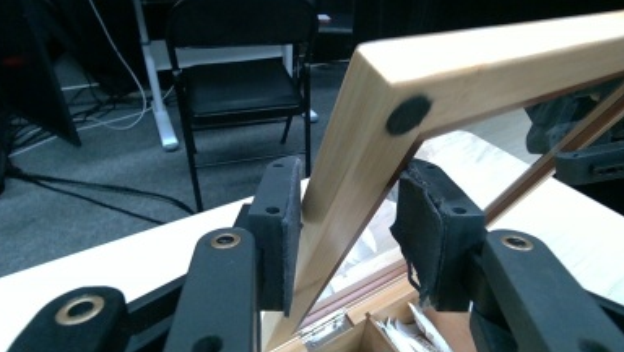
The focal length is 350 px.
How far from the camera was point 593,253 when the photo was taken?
0.421 metres

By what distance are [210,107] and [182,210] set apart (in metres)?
0.437

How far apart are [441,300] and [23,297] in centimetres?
41.0

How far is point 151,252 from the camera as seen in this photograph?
1.293ft

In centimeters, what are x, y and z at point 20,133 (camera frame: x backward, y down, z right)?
(-167.4, -19.9, -136.7)

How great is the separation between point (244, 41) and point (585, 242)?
3.186 ft

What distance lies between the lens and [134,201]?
1361 mm

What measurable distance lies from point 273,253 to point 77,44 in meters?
2.106

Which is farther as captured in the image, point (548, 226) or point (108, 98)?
point (108, 98)

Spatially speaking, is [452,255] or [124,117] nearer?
[452,255]

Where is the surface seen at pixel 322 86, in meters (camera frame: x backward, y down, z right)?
(-2.309, -0.589, 0.070)

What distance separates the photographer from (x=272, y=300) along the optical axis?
8.1 centimetres

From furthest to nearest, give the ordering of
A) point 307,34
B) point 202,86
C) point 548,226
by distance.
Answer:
point 202,86, point 307,34, point 548,226

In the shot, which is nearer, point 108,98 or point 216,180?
point 216,180

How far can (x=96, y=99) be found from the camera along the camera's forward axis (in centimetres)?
194.6

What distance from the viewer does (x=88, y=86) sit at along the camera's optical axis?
75.40 inches

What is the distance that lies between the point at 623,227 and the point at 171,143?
62.87 inches

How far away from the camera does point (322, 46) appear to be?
2591 mm

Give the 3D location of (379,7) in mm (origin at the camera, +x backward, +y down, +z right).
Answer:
(-1355, -662, 264)

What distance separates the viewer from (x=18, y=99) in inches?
59.20

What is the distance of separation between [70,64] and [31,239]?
3.486ft

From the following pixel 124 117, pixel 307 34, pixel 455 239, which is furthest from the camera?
pixel 124 117

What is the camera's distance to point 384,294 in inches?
10.91
